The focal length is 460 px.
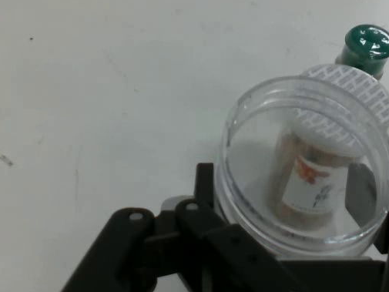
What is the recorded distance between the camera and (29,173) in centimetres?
38.6

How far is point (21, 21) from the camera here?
494 mm

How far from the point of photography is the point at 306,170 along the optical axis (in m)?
0.296

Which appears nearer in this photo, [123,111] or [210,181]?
[210,181]

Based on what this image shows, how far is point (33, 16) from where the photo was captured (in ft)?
1.638

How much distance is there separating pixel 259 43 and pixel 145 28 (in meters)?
0.121

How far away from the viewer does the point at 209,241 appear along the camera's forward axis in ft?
0.387

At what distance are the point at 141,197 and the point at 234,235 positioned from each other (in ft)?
0.853

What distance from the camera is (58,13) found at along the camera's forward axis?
50.3cm

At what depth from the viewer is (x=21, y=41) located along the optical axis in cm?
47.7

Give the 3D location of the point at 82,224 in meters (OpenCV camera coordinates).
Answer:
(-0.085, 0.060, 0.360)

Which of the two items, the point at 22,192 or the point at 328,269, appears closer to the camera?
the point at 328,269

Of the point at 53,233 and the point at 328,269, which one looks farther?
the point at 53,233

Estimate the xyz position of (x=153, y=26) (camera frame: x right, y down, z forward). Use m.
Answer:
(-0.043, -0.127, 0.492)

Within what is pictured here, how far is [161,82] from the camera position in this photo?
44.6 cm

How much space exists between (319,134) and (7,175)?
0.253 meters

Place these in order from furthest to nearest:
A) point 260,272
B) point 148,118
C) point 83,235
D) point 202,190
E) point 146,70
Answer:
point 146,70, point 148,118, point 83,235, point 202,190, point 260,272

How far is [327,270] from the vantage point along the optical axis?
11.4 cm

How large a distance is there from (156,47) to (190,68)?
45mm

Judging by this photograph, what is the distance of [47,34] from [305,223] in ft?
1.052

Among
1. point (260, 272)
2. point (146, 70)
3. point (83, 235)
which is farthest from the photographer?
point (146, 70)

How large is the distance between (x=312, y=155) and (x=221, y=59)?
209mm

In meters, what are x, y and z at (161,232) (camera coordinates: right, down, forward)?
(-0.010, 0.026, 0.142)
